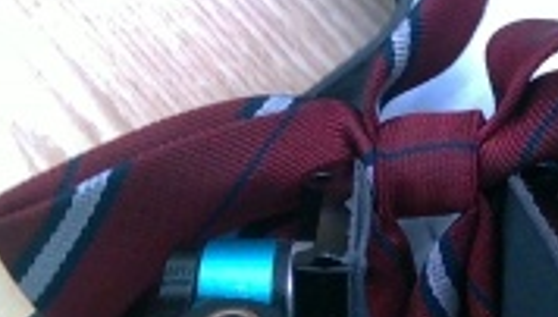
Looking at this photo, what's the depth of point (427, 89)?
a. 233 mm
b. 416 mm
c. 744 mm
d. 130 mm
d. 130 mm
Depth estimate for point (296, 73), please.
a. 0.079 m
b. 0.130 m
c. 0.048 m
b. 0.130 m
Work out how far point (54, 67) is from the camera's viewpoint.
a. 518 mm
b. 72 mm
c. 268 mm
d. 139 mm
d. 139 mm
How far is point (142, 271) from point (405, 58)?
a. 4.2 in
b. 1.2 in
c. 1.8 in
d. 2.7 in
c. 1.8 in
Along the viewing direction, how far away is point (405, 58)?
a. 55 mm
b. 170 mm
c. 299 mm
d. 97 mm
d. 97 mm
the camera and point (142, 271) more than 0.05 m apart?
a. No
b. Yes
b. Yes
